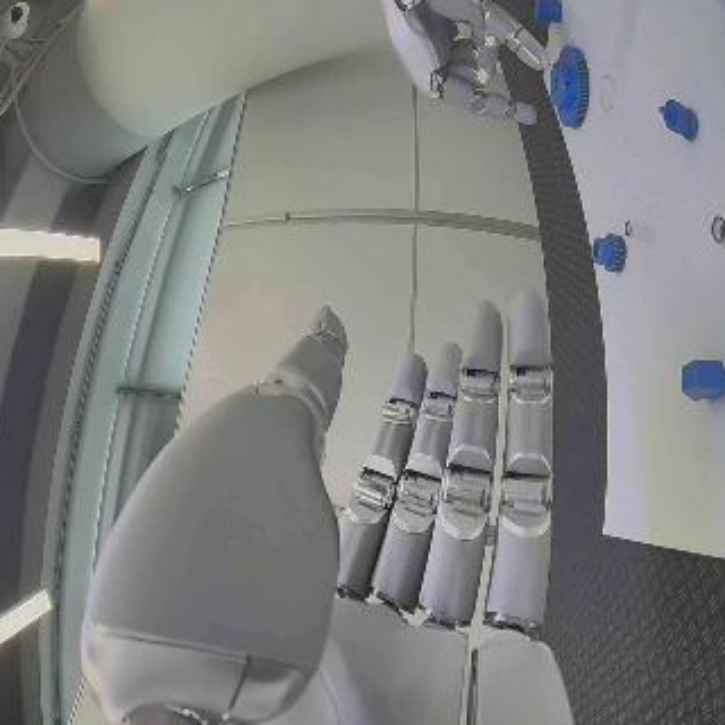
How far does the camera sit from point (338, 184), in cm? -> 112.2 centimetres
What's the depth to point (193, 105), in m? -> 1.280 metres
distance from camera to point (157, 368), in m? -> 1.633 metres
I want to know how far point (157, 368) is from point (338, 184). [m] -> 1.397 metres
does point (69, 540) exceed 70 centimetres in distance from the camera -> Yes
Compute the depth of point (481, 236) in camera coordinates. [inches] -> 37.9 inches
